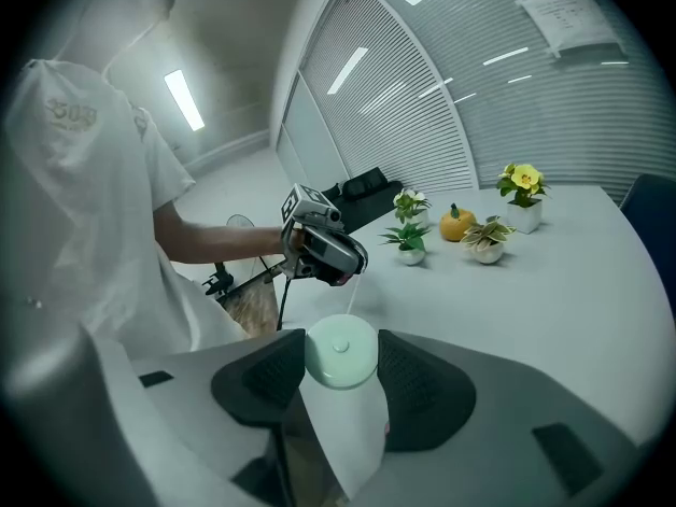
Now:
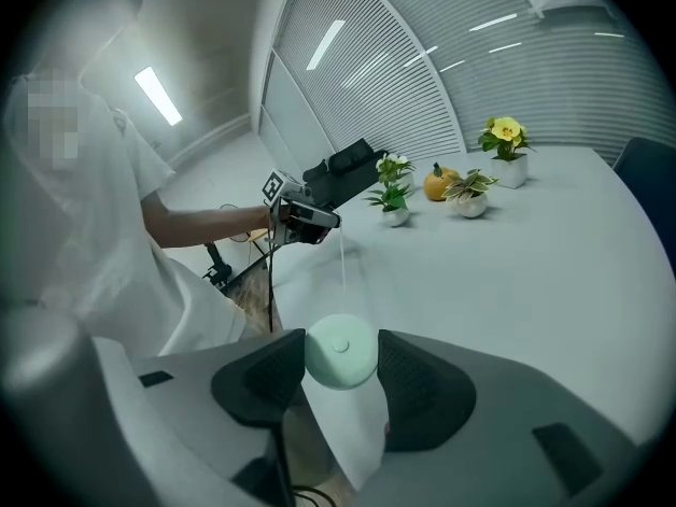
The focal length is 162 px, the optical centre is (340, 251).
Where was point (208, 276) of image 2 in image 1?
[209, 283]
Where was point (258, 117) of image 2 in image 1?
[277, 135]
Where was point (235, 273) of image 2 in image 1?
[236, 284]
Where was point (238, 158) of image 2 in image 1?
[253, 172]
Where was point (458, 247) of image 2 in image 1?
[473, 295]
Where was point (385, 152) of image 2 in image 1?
[401, 184]
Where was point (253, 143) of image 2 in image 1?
[270, 159]
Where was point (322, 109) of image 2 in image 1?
[340, 134]
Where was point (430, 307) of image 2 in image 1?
hidden
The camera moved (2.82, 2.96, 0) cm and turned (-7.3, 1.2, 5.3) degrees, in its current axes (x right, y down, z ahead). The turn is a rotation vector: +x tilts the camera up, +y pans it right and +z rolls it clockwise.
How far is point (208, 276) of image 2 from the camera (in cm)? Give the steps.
Match in image 1: (209, 283)
Lens distortion: too large to triangulate
Depth ≈ 272.6 cm
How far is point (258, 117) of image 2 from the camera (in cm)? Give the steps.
Match in image 1: (277, 135)
Lens distortion: too large to triangulate
Depth ≈ 218.5 cm
